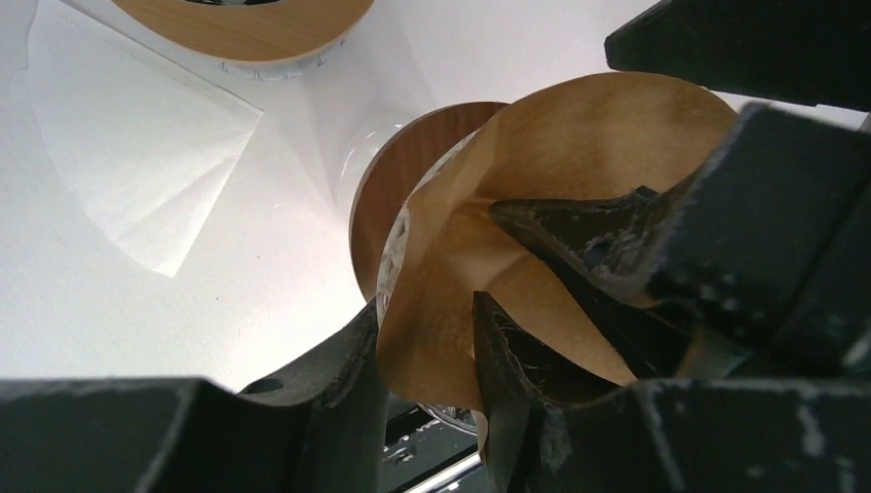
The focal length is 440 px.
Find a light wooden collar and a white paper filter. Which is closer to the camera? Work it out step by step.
Light wooden collar: at (279, 31), depth ~ 16.6 cm
White paper filter: at (146, 130), depth ~ 25.2 cm
Depths: 16.6 < 25.2
Answer: light wooden collar
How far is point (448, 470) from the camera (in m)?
0.365
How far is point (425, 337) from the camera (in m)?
0.125
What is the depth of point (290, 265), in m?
0.293
